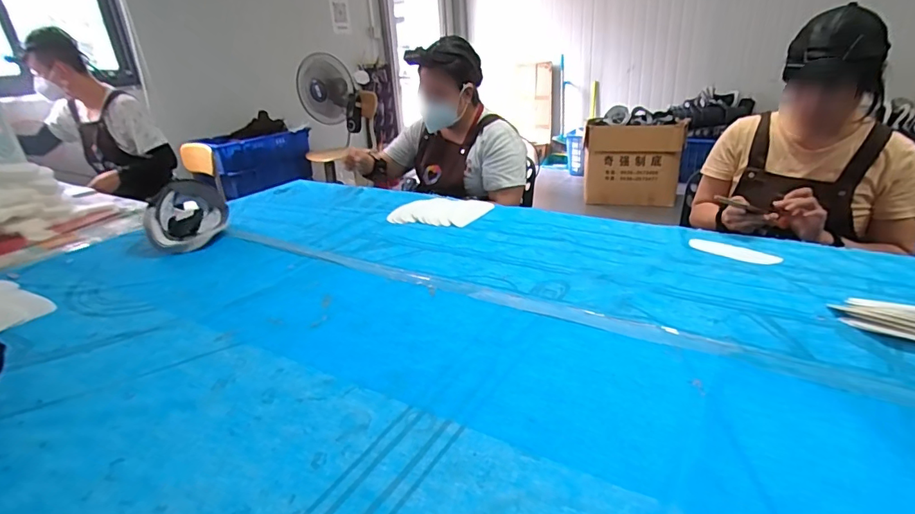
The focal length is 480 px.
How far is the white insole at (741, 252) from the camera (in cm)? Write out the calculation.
Edges: (688, 240), (780, 263)
Physical span ≈ 19.0 cm
Span in pixels = √((780 - 688)² + (263 - 240)²) = 95 px
Depth = focal length × physical span / span in pixels = 480 × 19.0 / 95 = 96.0 cm
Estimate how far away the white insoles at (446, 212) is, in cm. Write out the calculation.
Edges: (386, 220), (493, 205)
Physical span ≈ 29.6 cm
Span in pixels = √((493 - 386)² + (220 - 205)²) = 108 px
Depth = focal length × physical span / span in pixels = 480 × 29.6 / 108 = 131.6 cm
